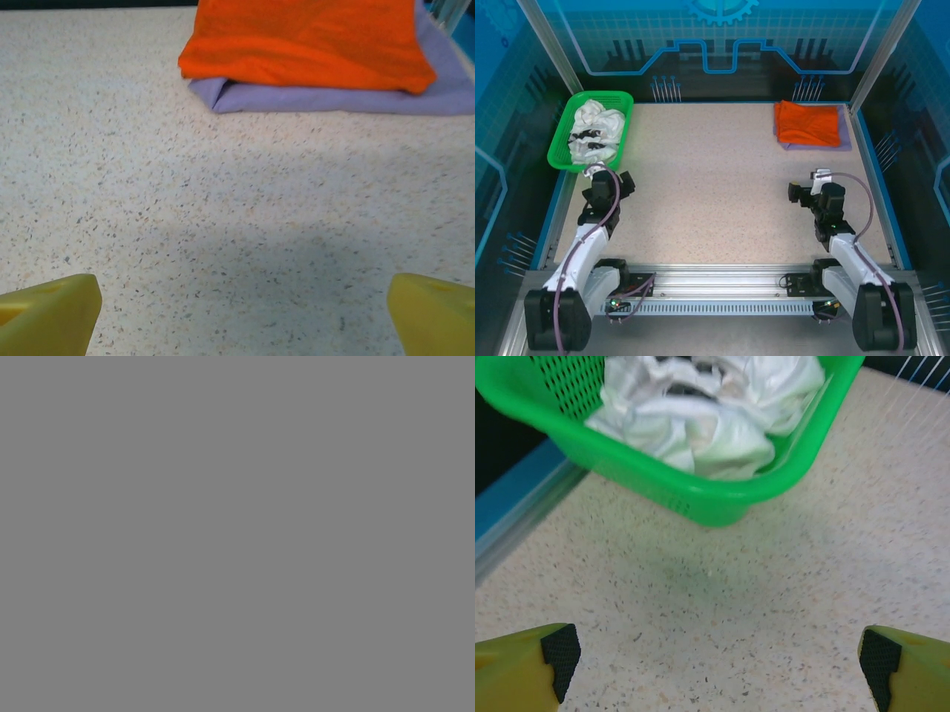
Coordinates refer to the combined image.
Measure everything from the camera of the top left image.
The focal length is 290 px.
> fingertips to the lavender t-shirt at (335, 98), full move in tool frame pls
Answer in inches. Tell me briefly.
3.6 in to the right, 0.8 in up and 8.5 in forward from the fingertips.
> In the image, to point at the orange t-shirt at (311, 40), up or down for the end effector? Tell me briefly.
Head up to aim at the orange t-shirt at (311, 40).
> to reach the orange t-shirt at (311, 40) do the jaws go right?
Yep.
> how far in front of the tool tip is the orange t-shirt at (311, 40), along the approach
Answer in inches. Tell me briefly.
About 10.0 in.
